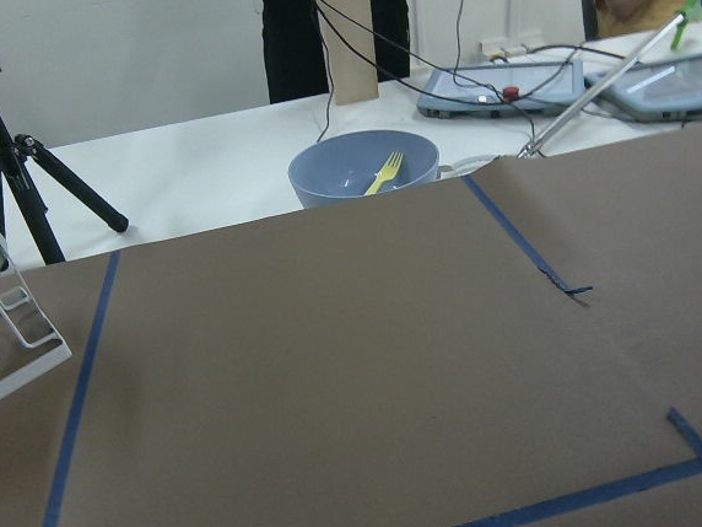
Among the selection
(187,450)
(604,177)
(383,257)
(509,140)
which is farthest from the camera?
(509,140)

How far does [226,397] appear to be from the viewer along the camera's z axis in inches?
16.72

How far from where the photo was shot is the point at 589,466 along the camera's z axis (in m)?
0.342

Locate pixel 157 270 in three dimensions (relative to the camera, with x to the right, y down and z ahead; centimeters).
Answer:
(-19.5, 0.7, 57.5)

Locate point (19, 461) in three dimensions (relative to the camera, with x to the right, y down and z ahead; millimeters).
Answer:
(-235, 140, 402)

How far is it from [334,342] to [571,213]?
0.274 metres

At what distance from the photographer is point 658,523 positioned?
309mm

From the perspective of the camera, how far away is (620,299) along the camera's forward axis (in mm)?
453

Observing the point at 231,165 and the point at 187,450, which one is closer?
the point at 187,450

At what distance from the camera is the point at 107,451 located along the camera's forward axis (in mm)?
398

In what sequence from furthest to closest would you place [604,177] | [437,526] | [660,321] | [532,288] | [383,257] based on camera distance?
1. [604,177]
2. [383,257]
3. [532,288]
4. [660,321]
5. [437,526]

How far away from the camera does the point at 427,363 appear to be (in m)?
0.425

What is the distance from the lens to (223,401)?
42.1 centimetres

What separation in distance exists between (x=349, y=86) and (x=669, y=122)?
0.584 metres

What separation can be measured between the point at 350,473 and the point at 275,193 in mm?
598

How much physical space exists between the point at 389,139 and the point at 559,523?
0.583 metres

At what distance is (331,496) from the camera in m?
0.348

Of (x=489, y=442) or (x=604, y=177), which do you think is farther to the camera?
(x=604, y=177)

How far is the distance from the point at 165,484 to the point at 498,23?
2.510 meters

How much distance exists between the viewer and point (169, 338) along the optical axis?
48.8 cm

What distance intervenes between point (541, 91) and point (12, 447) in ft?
3.086

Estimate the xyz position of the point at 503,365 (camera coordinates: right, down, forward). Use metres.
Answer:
(0.111, 0.074, 0.414)

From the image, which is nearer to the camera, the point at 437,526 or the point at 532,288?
the point at 437,526
